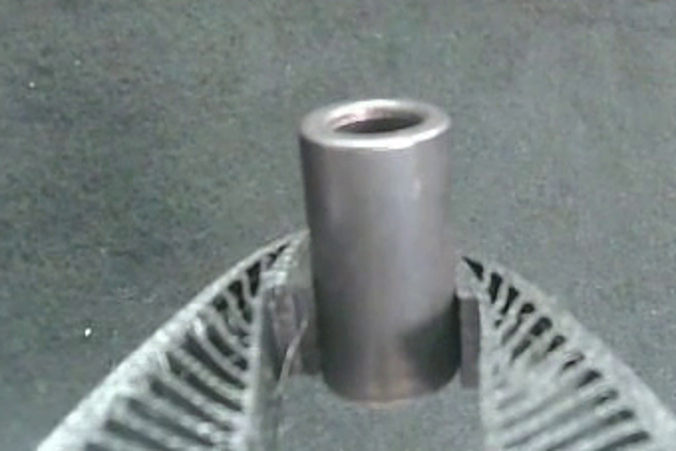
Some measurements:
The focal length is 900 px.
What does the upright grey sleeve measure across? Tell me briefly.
1.8 cm
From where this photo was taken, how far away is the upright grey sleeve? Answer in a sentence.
It's about 11.0 cm away.
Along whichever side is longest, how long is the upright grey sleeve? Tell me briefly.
Approximately 3.9 cm.
